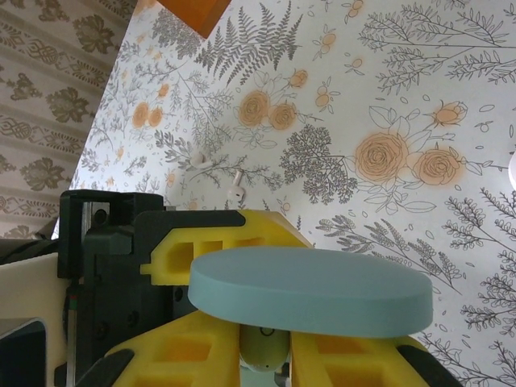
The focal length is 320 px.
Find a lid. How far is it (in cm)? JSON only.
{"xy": [310, 290], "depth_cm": 6.3}
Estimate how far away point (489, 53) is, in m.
0.22
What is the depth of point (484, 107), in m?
0.21
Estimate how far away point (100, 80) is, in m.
0.62
